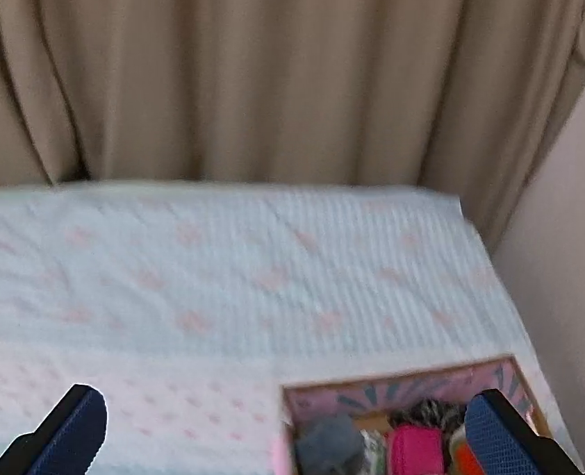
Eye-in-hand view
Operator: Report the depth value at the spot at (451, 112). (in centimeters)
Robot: 91.1cm
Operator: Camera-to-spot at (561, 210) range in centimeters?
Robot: 85.1cm
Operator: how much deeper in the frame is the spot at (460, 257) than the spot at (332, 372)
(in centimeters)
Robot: 17.8cm
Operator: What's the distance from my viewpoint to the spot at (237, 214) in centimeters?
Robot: 75.2cm
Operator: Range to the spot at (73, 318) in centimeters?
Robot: 58.5cm
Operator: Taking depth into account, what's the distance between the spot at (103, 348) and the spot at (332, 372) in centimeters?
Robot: 32.4cm
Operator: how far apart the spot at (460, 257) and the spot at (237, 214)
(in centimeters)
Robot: 40.7cm
